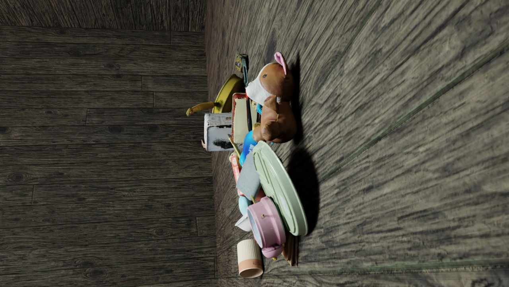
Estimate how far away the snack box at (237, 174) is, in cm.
133.3
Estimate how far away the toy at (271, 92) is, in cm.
84.1
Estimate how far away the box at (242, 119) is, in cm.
125.8
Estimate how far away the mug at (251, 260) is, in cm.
126.8
